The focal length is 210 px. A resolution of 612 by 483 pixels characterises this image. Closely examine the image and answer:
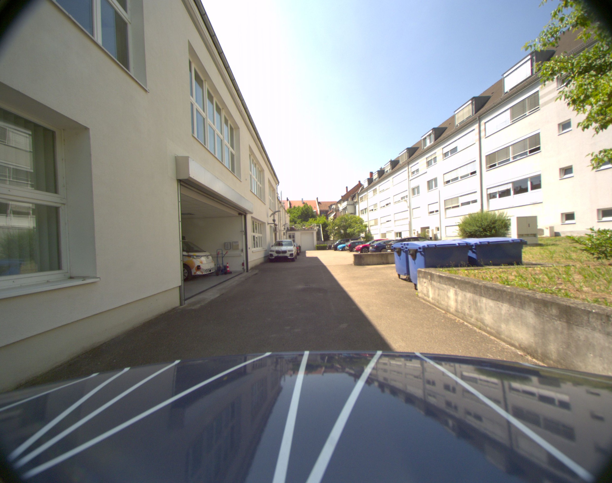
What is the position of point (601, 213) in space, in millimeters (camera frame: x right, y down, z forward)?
(17821, -1830, 13038)

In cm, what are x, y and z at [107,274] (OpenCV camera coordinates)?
(-324, 51, 349)

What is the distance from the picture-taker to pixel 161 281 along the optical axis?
476 cm

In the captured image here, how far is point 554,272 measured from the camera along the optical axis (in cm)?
488

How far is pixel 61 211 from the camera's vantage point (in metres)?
3.17

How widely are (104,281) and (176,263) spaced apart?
6.08ft

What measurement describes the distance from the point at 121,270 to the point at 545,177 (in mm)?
24105

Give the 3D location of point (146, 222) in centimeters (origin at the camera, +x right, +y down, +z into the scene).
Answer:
(-328, -43, 437)

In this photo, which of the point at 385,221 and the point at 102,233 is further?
the point at 385,221

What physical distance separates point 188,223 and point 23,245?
350 inches

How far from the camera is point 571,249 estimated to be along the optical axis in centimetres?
470

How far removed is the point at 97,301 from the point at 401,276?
24.6 ft

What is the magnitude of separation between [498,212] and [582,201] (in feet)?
17.6

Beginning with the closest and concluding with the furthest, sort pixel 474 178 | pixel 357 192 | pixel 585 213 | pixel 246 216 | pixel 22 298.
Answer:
pixel 22 298 < pixel 246 216 < pixel 585 213 < pixel 474 178 < pixel 357 192

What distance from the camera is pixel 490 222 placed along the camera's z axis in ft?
49.4

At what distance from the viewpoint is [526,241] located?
11676 millimetres

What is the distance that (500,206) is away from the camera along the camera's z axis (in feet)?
62.1

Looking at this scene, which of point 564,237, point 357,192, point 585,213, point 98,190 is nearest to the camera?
point 98,190

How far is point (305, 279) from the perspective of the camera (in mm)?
9568

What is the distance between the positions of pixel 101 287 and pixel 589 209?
76.2 ft

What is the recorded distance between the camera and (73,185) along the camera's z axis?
3.15 metres

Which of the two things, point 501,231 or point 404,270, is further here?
point 501,231

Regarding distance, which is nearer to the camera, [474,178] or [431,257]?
[431,257]
